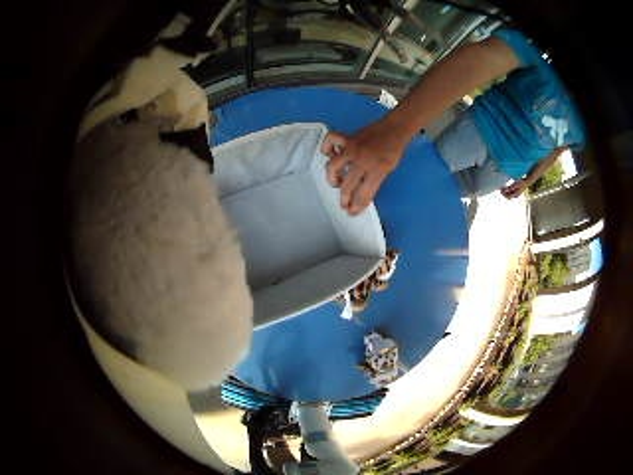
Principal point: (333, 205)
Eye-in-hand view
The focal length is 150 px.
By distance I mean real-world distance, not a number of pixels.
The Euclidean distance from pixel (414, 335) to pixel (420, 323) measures 4.4 cm.
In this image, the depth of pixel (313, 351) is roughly 28.0 cm.
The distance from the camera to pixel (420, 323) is 36.6 cm.
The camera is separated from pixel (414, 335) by 35.4 cm.
